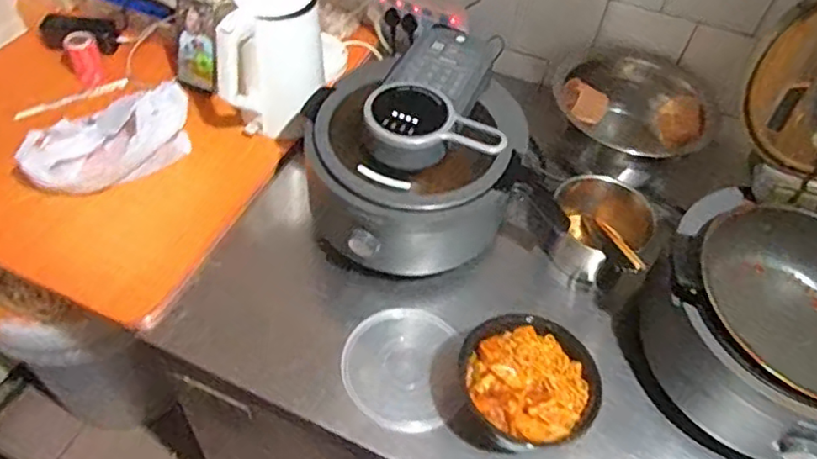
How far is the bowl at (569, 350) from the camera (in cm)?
78.1
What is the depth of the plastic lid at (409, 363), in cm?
83.6
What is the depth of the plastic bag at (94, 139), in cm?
96.1
